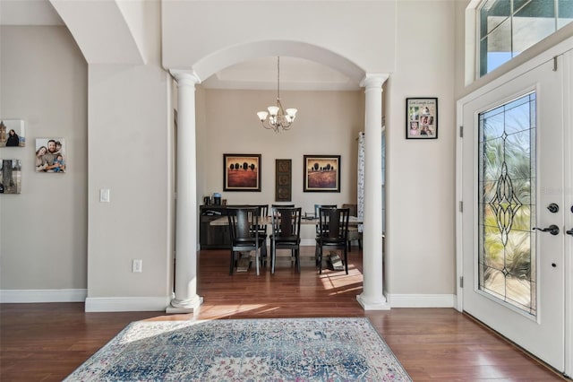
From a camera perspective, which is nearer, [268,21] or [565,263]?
[565,263]

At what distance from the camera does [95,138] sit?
2762 mm

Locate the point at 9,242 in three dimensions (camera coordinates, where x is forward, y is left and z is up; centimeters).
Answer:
(292, 295, -55)

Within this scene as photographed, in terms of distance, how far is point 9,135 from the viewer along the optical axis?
2867 mm

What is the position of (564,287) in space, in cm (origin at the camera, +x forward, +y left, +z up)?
(179, -181, -63)

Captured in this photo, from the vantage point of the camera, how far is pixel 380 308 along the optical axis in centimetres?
278

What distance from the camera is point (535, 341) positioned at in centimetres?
199

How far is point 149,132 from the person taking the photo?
279 centimetres

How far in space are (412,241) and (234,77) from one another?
4.71 meters

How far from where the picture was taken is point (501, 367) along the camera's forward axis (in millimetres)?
1921

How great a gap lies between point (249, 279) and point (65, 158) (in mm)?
2546

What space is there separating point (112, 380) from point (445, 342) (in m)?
2.44

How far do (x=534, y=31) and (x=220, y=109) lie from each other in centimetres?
530

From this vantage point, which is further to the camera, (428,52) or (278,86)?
(278,86)

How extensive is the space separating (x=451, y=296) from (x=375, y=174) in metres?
1.50

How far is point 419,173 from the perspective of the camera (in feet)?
9.43

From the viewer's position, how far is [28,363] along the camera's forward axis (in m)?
1.96

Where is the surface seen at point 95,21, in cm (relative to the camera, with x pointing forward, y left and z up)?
(243, 170, 150)

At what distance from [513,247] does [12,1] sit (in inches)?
195

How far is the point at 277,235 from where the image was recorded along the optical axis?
4219 mm

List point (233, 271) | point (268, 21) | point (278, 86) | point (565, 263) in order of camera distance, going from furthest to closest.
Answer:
point (278, 86) > point (233, 271) > point (268, 21) > point (565, 263)

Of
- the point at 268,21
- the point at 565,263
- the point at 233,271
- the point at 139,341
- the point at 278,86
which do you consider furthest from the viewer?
the point at 278,86

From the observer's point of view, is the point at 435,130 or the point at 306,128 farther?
the point at 306,128
